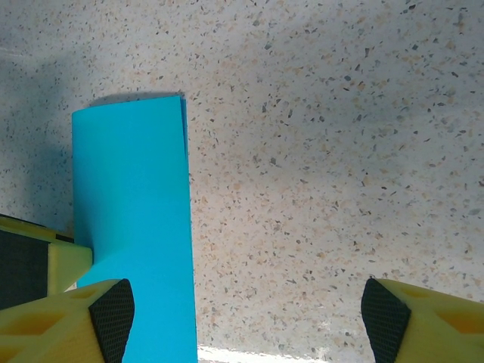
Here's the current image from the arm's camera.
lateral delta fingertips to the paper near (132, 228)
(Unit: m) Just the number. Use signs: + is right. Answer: -0.079
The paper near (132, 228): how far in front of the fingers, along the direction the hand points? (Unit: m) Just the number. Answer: 0.104
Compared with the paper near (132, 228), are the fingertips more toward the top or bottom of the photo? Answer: bottom
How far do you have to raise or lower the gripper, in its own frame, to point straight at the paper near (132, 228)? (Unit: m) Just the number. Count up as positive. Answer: -0.047
